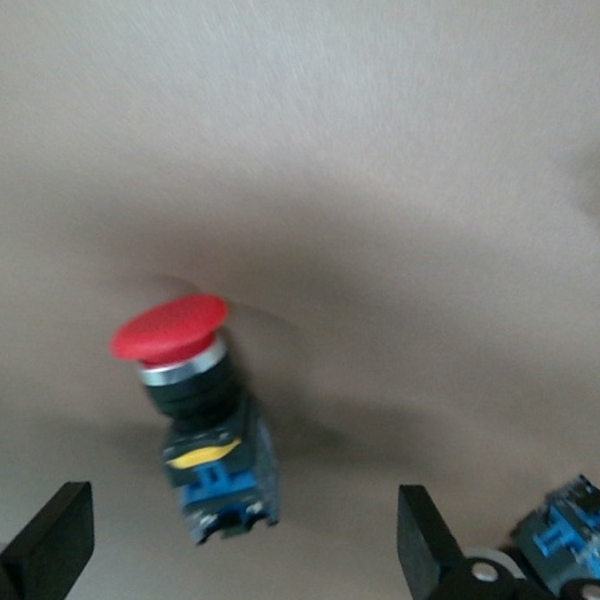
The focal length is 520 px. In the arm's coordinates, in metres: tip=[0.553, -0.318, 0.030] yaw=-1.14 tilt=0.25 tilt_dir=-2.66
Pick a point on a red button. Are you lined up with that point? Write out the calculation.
Red button: at (197, 414)
Spot straight below the gripper: (247, 479)
Offset right in the picture ≈ -0.015 m
Offset up in the picture ≈ 0.021 m
Picture right, in the arm's axes = (cos(yaw), sin(yaw)) = (cos(-1.14), sin(-1.14)) = (0.418, -0.909)
Picture up, in the arm's axes = (-sin(yaw), cos(yaw)) = (0.909, 0.418)
Move = offset right * picture right + offset up * picture up = -0.015 * (0.418, -0.909) + 0.021 * (0.909, 0.418) = (0.013, 0.022) m
Target = tip + move = (0.553, -0.318) + (0.013, 0.022) = (0.566, -0.296) m
Distance to move = sqrt(0.013^2 + 0.022^2) = 0.026 m
Lined up (within 0.02 m)? 0.026 >= 0.02, so no
